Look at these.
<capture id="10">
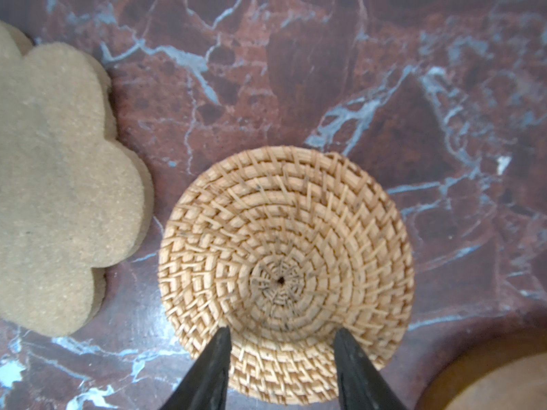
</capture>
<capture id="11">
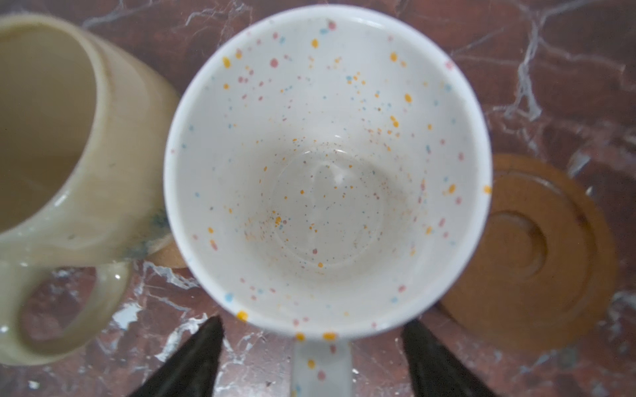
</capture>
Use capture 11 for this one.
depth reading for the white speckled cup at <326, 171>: 15 cm
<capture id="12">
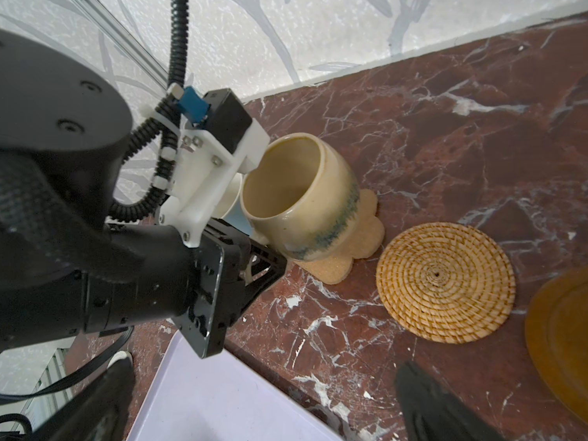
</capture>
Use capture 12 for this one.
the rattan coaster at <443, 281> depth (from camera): 26 cm
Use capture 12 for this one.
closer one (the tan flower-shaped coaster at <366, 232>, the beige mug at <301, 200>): the beige mug
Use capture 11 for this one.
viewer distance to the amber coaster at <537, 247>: 14 cm
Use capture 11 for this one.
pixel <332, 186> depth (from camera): 14 cm
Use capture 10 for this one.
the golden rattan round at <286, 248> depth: 9 cm
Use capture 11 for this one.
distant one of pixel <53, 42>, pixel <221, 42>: pixel <221, 42>
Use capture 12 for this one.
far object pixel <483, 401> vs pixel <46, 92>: pixel <483, 401>
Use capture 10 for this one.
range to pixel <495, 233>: 9 cm
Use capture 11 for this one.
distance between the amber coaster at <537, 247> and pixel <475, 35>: 15 cm
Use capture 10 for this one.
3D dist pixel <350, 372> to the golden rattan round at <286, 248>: 4 cm
